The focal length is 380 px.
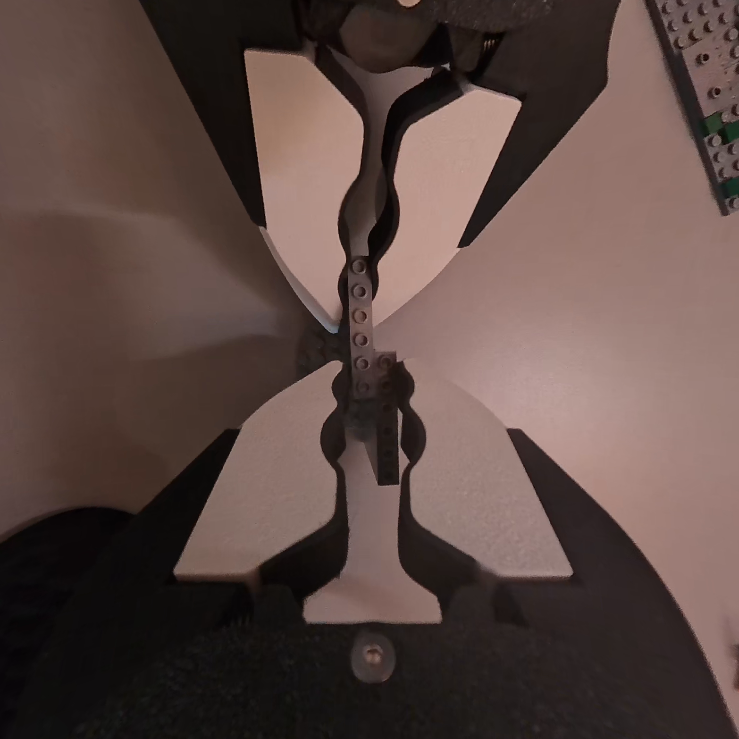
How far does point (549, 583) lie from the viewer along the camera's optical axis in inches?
2.36

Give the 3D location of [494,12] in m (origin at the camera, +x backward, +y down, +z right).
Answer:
(-0.078, -0.069, 0.024)

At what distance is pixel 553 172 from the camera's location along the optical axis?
0.19 metres

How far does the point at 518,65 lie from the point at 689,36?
18.1 centimetres

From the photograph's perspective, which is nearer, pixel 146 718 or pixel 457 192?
pixel 146 718

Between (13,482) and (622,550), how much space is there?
0.25m

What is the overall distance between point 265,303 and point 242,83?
108 mm

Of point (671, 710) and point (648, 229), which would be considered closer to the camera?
point (671, 710)

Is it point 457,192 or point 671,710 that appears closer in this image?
point 671,710

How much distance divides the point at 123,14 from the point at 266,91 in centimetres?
15.2

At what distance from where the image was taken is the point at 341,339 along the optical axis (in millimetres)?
185

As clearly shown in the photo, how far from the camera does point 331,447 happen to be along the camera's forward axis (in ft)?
0.32

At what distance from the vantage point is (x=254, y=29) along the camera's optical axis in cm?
8.1

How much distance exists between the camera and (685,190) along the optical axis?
19.8 centimetres

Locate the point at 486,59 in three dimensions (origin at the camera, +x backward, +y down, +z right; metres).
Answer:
(-0.089, -0.068, 0.026)

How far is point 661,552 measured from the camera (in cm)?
21.1

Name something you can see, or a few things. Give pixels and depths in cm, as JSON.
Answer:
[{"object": "strip", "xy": [359, 314], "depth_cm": 13.3}]

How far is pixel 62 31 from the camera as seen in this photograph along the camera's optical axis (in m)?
0.17
